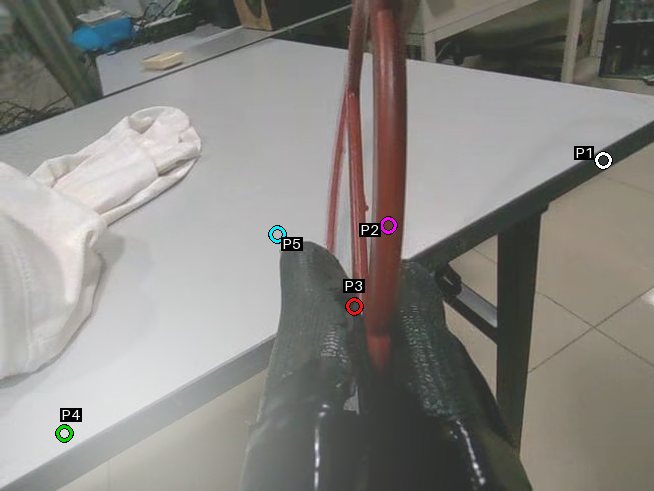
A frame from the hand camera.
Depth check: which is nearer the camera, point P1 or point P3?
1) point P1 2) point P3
2
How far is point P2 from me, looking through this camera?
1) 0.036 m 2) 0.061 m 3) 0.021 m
2
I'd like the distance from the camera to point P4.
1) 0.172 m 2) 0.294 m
1
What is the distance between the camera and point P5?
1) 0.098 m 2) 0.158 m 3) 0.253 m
3
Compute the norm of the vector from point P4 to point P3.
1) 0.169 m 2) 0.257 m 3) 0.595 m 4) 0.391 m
1
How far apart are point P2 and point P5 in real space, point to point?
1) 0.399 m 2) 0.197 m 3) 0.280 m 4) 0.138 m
2
